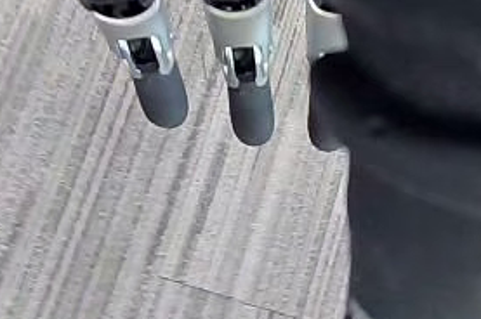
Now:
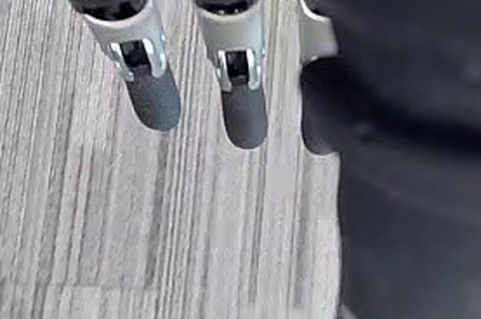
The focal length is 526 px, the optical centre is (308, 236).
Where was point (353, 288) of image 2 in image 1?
on the gripper
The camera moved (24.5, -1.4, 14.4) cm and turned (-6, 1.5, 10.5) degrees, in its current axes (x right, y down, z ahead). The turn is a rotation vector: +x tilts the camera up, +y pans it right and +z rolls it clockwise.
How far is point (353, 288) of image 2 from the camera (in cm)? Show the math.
In image 1: it moves with the camera, so can't triangulate
Depth by eye: about 6.5 cm
